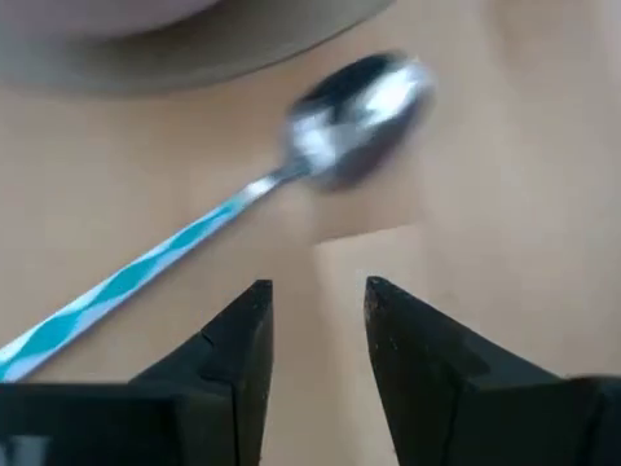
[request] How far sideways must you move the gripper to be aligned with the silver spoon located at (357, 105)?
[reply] That's 22 millimetres right.
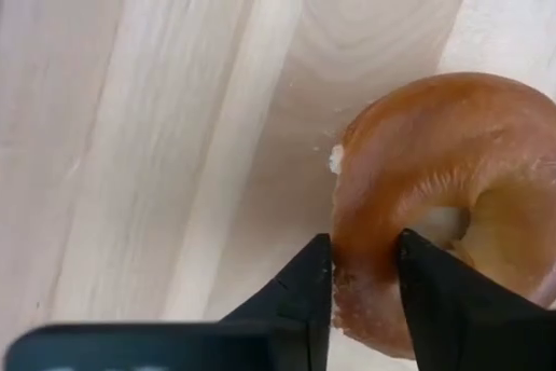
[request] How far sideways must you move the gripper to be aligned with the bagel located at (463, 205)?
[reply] That's 33 millimetres right.
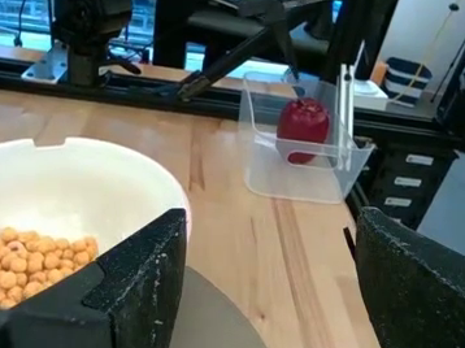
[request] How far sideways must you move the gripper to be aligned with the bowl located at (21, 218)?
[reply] That's 175 millimetres left.
